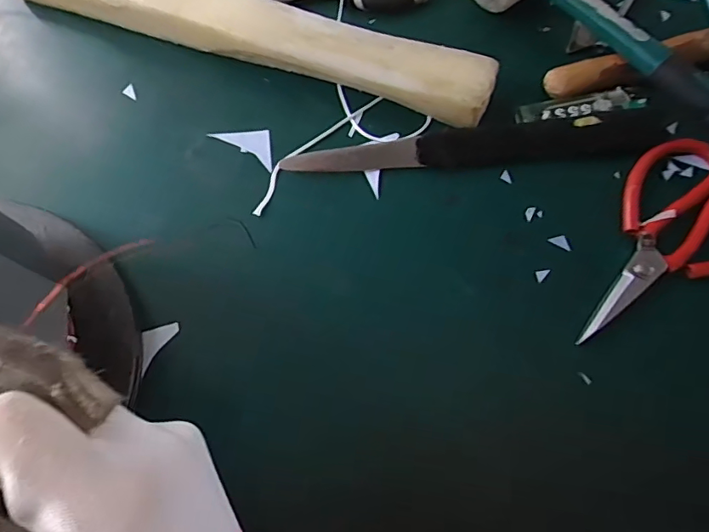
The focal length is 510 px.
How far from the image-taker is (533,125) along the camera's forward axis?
12.80 inches

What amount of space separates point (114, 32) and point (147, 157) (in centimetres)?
10.7

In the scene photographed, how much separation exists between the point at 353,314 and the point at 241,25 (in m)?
0.198

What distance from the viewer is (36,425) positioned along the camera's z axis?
0.140 meters

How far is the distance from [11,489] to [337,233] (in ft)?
0.705

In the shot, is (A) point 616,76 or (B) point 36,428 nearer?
(B) point 36,428

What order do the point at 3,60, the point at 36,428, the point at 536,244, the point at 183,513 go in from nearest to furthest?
the point at 36,428 → the point at 183,513 → the point at 536,244 → the point at 3,60

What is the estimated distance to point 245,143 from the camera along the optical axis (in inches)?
13.11

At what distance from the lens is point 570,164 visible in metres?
0.326

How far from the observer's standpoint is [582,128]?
12.71 inches

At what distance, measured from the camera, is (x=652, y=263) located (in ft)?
0.969

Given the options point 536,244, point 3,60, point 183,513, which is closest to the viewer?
point 183,513

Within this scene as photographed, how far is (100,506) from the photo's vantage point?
141mm

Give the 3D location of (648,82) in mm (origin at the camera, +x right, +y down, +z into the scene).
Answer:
(192, -120, 334)

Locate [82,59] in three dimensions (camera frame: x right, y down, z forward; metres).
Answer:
(-0.187, -0.142, 0.351)

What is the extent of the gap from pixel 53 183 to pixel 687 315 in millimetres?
384

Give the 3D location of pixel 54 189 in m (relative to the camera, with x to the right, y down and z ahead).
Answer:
(-0.184, -0.047, 0.313)

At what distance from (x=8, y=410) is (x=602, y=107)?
1.135ft

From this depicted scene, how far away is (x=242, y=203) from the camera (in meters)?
0.316

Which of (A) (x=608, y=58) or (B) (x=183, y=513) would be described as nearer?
(B) (x=183, y=513)

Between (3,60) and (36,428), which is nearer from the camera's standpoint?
(36,428)

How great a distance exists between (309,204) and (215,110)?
0.310 feet

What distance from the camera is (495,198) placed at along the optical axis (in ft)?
1.060
